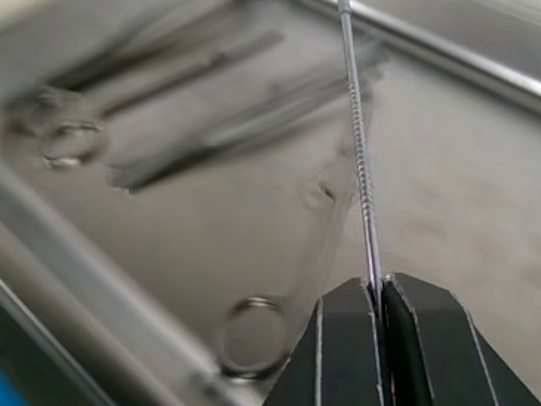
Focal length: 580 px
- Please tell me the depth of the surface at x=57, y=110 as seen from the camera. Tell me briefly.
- 242 millimeters.
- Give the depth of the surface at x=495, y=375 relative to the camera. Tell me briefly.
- The depth is 64 millimeters.
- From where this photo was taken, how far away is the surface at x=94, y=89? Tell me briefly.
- 248 millimeters or so.
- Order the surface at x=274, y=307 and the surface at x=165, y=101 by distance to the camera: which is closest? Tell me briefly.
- The surface at x=274, y=307 is nearer the lens.
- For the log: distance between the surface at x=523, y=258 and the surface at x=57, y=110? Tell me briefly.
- Looks like 185 millimeters.
